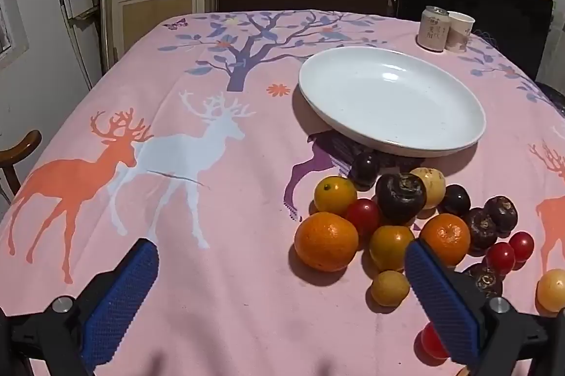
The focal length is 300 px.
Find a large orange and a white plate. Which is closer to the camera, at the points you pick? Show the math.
Large orange: at (326, 238), depth ≈ 20.0 cm
White plate: at (388, 100), depth ≈ 39.5 cm
Comparison: 20.0 < 39.5
Closer to the camera: large orange
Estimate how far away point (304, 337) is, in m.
0.181
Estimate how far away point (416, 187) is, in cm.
22.2
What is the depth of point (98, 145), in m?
0.312
